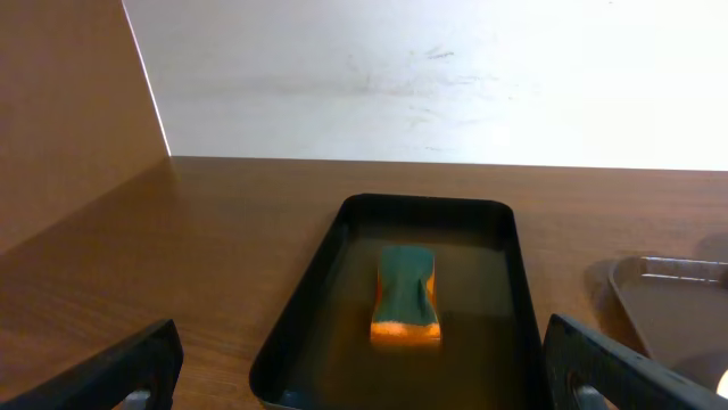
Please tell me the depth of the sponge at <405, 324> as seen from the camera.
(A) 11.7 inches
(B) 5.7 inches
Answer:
(A) 11.7 inches
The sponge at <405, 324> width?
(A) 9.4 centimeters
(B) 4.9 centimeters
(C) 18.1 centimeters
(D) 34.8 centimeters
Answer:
(B) 4.9 centimeters
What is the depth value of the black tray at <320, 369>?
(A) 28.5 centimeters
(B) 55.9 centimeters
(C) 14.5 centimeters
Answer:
(A) 28.5 centimeters
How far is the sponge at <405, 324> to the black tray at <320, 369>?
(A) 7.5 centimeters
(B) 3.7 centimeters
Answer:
(A) 7.5 centimeters
